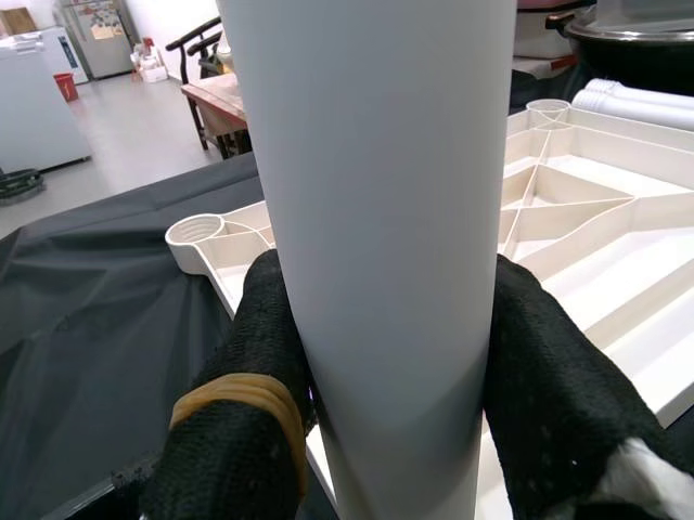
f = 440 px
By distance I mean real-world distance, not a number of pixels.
Determine the distance from the spot at (x=360, y=358) to the spot at (x=54, y=329).

roughly 0.376 m

What distance is the spot at (x=256, y=208) from the camera at?

roughly 0.407 m

I'd like the distance from the camera to the spot at (x=360, y=358).

roughly 0.063 m

Which is farther from the spot the photo was taken from, the spot at (x=336, y=479) or the spot at (x=151, y=398)?

the spot at (x=151, y=398)

Check whether the distance from the camera to the spot at (x=555, y=226) is below 0.3 m. Answer yes or no.

no

How far from the camera would you say the spot at (x=54, y=329) is?

roughly 0.350 m

Tell me how far into the scene the spot at (x=618, y=203) sits, measured from the camera.

roughly 0.355 m

